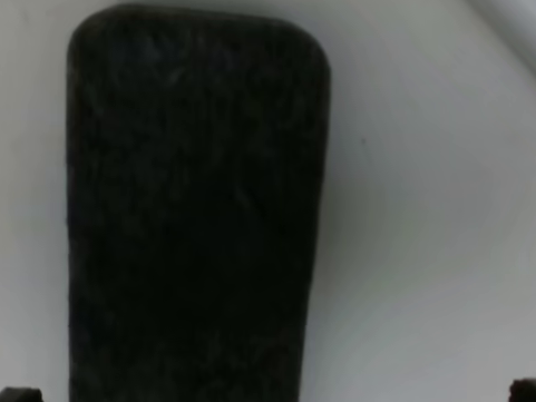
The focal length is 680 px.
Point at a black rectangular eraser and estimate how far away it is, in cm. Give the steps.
Location: (197, 110)
Edges: (71, 253), (314, 258)
Size in the image = √((314 − 71)² + (258 − 253)²) = 243 px
Physical size ≈ 5.1 cm
Distance from the camera = focal length × physical size / size in the image = 680 × 5.1 / 243 = 14.3 cm
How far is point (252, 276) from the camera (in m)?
0.14
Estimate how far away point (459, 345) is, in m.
0.17
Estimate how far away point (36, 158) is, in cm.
15.6
